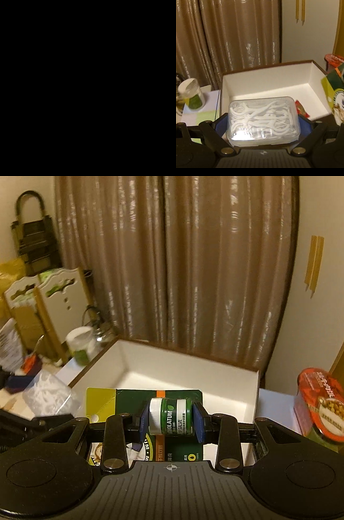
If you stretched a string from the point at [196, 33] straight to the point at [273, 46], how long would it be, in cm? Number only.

85.6

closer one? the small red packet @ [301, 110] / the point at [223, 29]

small red packet @ [301, 110]

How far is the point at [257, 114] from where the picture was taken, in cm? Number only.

13.6

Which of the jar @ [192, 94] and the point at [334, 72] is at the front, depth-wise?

point at [334, 72]

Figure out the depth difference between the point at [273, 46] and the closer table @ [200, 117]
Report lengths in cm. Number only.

94.4

